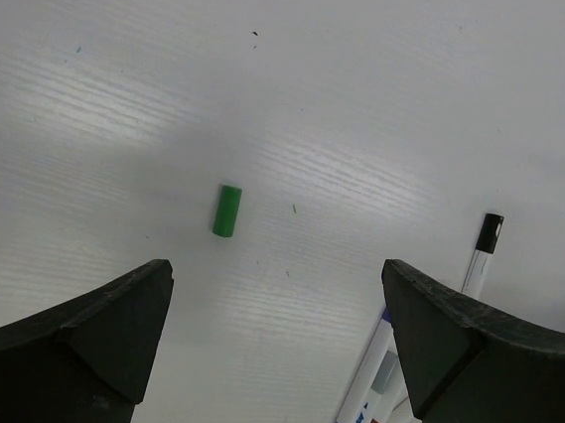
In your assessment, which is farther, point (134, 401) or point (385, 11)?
point (385, 11)

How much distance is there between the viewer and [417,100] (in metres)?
0.264

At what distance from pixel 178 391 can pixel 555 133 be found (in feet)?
1.114

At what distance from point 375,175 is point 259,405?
7.03 inches

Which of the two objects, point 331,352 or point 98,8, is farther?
point 331,352

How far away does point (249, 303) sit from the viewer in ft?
0.829

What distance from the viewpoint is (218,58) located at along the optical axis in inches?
8.88

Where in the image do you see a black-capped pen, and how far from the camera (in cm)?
(485,249), 29.2 cm

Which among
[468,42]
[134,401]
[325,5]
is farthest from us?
[468,42]

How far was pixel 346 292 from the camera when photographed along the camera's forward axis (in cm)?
27.1

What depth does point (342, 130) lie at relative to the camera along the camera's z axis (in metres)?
0.252

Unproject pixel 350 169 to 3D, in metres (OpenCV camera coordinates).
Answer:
(0.045, -0.028, 0.258)

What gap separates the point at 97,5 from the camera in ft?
0.675

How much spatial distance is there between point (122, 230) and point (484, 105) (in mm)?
260

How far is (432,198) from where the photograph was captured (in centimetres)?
27.9

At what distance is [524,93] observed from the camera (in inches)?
11.33

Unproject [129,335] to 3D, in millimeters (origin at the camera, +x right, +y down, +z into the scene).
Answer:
(-44, 35, 111)

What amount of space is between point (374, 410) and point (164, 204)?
0.707 ft
